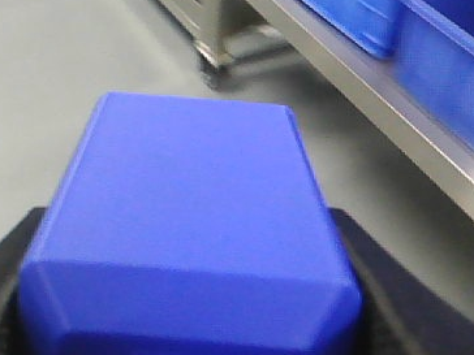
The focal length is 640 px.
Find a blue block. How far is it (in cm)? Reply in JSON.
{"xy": [188, 281], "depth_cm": 9.1}
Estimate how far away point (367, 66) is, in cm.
115.6
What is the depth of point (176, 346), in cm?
8.6
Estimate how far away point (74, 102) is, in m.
1.610
